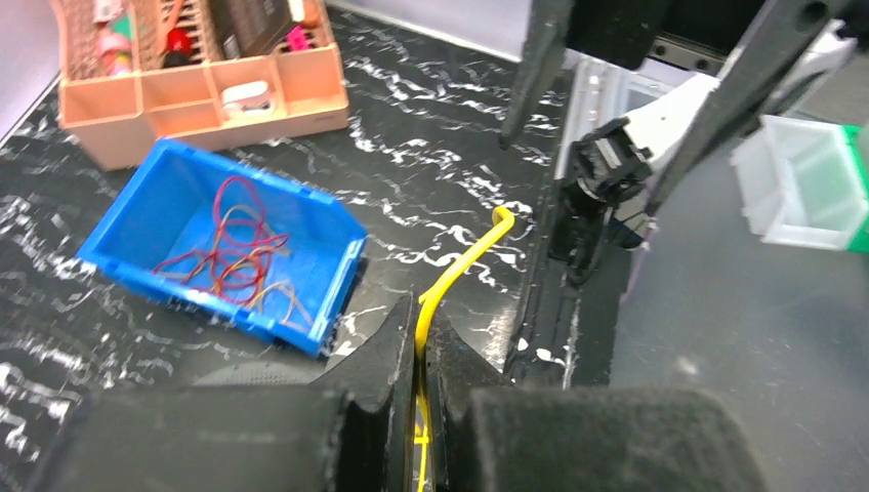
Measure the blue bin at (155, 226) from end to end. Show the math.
Actual size ≈ 25.2 cm
Edges: (115, 201), (350, 287)
Apparent size = √((350 − 115)² + (287 − 201)²) = 250 px
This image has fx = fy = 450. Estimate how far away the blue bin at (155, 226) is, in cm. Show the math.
Depth = focal length × actual size ÷ apparent size = 450 × 25.2 ÷ 250 = 45.4 cm
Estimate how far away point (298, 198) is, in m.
0.48
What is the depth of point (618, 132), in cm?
50.1
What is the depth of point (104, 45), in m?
0.60
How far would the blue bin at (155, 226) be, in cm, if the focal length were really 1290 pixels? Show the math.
Depth = focal length × actual size ÷ apparent size = 1290 × 25.2 ÷ 250 = 130.0 cm
